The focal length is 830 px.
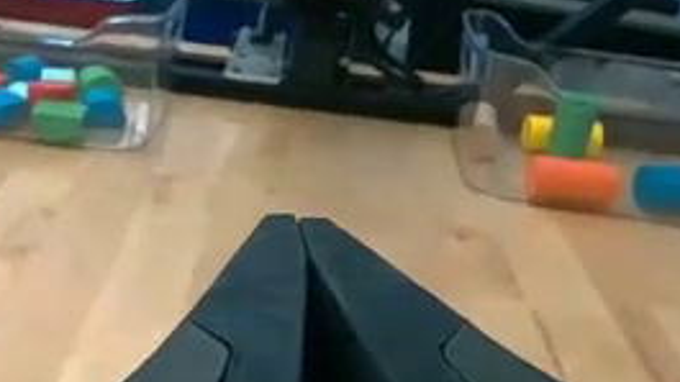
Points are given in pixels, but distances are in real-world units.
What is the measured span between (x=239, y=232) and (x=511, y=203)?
8.34 inches

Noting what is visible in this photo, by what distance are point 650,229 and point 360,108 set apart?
10.12 inches

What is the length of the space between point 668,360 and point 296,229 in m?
0.41

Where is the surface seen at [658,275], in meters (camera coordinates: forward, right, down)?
(0.557, 0.195, 0.051)

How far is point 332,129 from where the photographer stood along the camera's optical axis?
706 millimetres

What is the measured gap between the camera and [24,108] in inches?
23.03

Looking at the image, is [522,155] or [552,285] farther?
[522,155]

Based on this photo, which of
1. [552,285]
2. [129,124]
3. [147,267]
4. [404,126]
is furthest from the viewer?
[404,126]

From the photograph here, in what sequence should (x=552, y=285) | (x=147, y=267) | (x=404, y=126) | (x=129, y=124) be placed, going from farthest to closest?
(x=404, y=126)
(x=129, y=124)
(x=552, y=285)
(x=147, y=267)

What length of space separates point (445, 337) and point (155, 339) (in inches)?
13.83

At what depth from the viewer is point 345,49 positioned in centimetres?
75.5

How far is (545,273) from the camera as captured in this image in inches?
21.10

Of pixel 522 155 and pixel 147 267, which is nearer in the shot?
pixel 147 267

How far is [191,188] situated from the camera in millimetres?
565

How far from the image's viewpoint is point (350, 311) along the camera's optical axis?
8.1 centimetres

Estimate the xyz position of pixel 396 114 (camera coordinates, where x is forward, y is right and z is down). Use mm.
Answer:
(756, 48, -70)

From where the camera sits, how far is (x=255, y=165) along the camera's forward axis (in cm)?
61.4

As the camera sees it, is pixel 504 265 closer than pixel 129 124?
Yes

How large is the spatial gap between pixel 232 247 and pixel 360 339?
0.43 meters

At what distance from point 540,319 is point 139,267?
22.3cm

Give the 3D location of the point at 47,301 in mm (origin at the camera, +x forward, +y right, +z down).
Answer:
(419, -152, 57)

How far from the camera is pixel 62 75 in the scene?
0.58 metres

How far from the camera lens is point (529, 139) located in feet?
2.07
